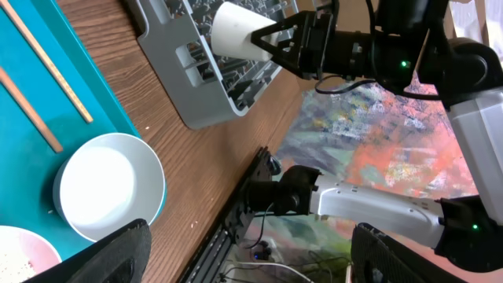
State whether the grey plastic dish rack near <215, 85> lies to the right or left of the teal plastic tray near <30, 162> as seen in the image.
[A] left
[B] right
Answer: [B]
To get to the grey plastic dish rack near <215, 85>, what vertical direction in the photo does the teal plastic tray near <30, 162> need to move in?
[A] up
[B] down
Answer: [A]
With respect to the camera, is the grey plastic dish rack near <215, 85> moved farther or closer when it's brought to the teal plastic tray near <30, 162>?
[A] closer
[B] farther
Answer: [A]
